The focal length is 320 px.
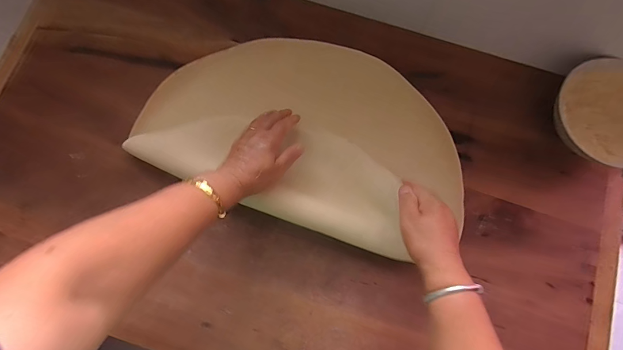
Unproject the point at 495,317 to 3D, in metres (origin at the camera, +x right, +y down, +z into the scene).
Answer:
(0.267, 0.207, 0.464)

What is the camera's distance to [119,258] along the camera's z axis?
0.840 ft

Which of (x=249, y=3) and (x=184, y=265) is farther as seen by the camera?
(x=249, y=3)

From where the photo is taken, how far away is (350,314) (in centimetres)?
45.7

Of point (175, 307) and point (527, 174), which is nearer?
point (175, 307)

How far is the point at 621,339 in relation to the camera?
1174mm

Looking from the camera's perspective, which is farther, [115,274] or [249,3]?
[249,3]

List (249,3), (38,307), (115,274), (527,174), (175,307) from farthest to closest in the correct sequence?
1. (249,3)
2. (527,174)
3. (175,307)
4. (115,274)
5. (38,307)

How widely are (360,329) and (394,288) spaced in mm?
76

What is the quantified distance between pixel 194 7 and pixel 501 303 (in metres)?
0.673

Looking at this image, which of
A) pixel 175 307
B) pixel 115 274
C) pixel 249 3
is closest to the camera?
pixel 115 274

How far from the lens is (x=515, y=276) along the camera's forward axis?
18.44 inches

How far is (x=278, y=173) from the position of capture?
412 millimetres

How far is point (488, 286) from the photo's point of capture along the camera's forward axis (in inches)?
18.52

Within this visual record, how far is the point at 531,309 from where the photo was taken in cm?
46.2

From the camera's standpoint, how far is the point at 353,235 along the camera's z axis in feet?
1.487

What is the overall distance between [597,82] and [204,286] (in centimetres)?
65.0

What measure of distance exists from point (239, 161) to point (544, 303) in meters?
0.477

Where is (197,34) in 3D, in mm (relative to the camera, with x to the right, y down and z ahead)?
(-195, -241, 547)

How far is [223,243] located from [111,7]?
446 mm

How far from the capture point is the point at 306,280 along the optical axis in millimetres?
463

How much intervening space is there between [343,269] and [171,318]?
9.82 inches

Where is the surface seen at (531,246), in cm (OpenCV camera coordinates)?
(32.8, 10.6, 47.6)
